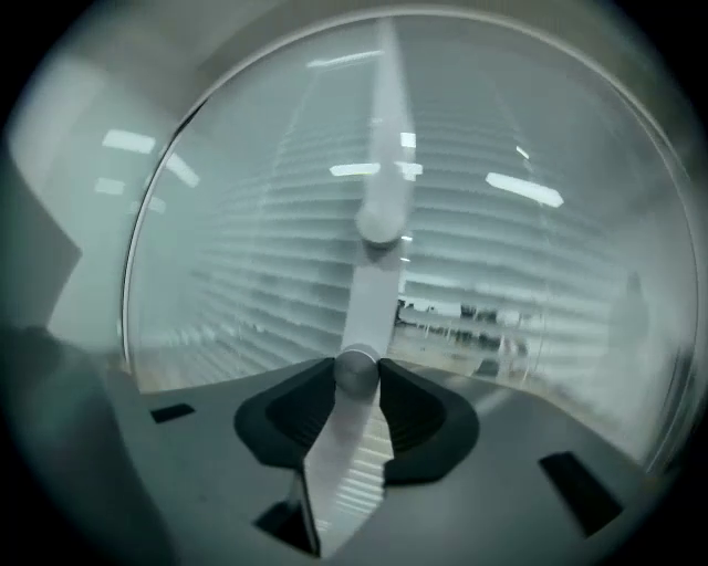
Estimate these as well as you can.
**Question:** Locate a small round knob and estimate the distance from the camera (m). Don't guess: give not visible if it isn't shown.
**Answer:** (x=357, y=371), 0.102 metres

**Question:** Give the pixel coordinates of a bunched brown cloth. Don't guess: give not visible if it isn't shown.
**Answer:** not visible

